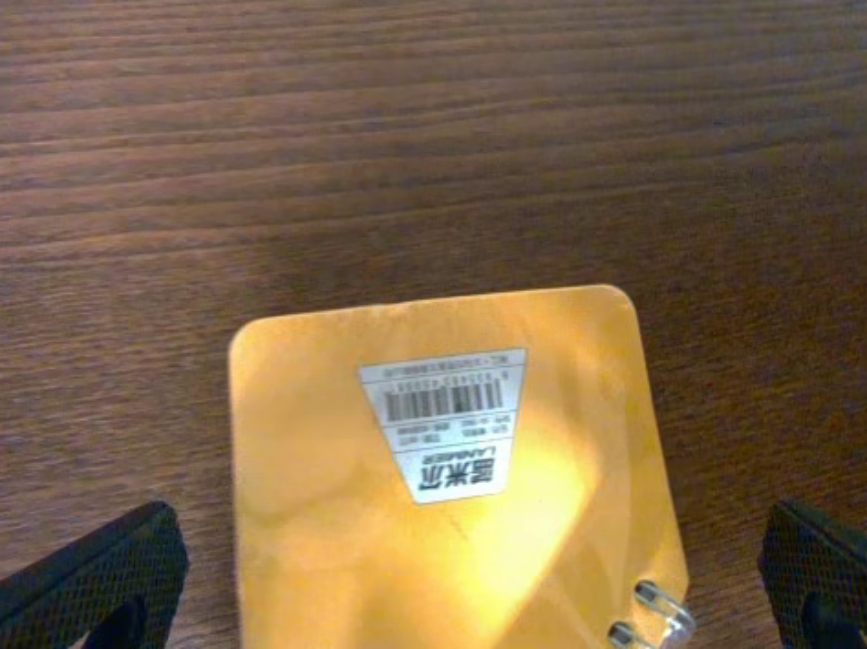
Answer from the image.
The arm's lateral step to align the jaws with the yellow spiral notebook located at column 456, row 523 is 3 millimeters to the left.
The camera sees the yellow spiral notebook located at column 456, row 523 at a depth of 106 millimeters.
